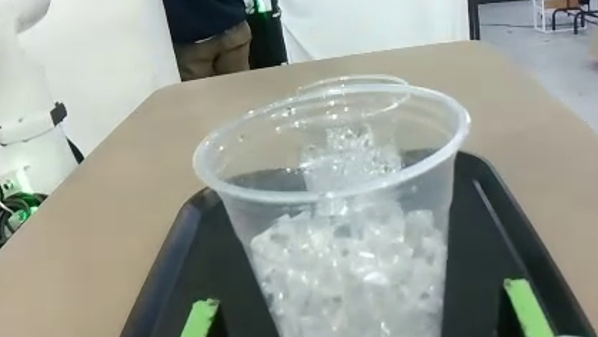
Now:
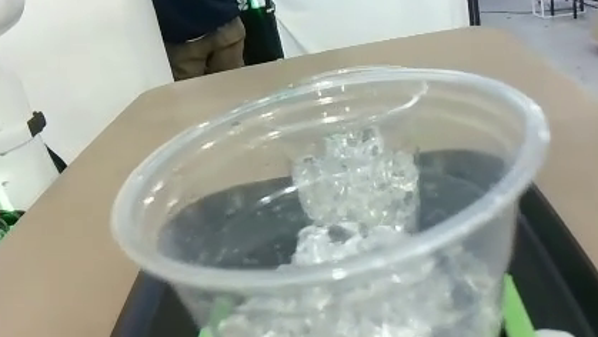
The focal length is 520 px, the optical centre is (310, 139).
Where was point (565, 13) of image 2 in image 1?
[566, 28]
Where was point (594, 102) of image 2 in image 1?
[563, 112]
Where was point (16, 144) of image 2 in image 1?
[38, 132]
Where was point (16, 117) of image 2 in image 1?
[39, 107]
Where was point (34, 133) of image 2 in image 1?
[56, 122]
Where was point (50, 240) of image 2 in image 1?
[79, 215]
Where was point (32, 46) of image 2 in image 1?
[45, 40]
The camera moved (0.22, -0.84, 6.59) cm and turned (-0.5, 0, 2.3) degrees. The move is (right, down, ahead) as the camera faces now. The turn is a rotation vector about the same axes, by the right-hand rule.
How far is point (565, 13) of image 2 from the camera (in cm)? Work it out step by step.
Same point in image 1: (566, 28)
Lens distortion: too large to triangulate
Depth by eye ≈ 415.0 cm
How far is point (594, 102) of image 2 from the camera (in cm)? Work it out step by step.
Same point in image 1: (563, 112)
Lens distortion: too large to triangulate
Depth by eye ≈ 39.9 cm
